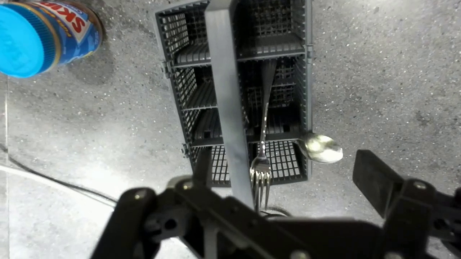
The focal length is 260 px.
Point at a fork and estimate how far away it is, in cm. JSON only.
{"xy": [261, 166], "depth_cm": 29.3}
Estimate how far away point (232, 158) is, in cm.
20.5
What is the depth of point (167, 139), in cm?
46.2
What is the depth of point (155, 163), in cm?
48.8
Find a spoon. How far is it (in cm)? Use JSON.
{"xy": [322, 148], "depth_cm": 28.1}
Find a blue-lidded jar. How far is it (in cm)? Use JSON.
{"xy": [72, 32], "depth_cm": 31.7}
